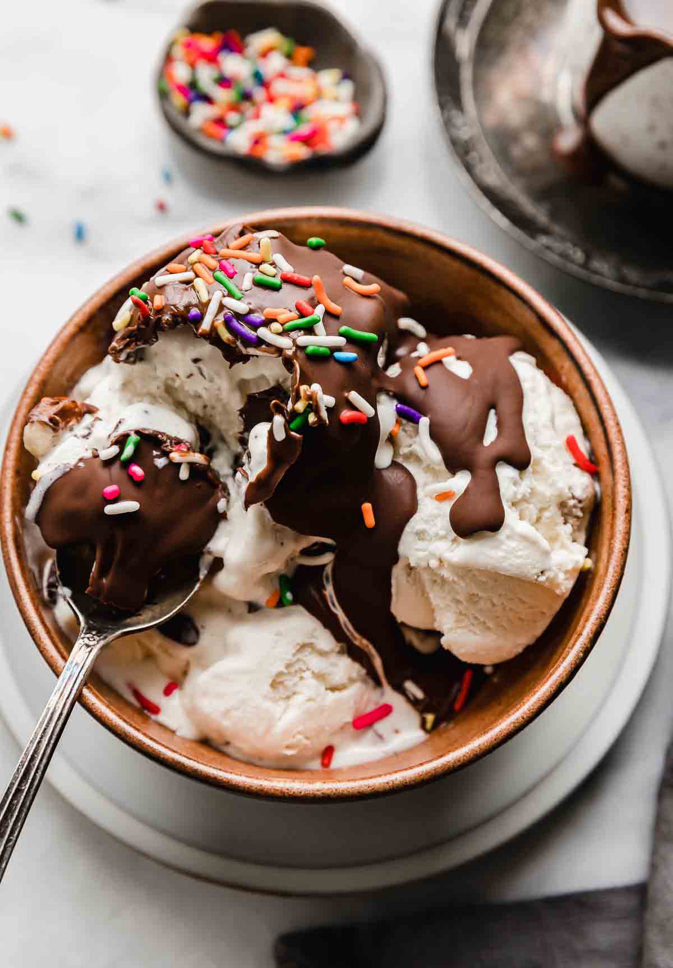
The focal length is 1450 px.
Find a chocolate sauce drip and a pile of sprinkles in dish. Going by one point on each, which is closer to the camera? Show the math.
Chocolate sauce drip: at (469, 419), depth ≈ 27.7 cm
Pile of sprinkles in dish: at (260, 95), depth ≈ 36.9 cm
Compare the depths: 27.7 < 36.9
Closer to the camera: chocolate sauce drip
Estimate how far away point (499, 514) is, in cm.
27.1
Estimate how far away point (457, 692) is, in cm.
29.9
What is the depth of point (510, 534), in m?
0.274
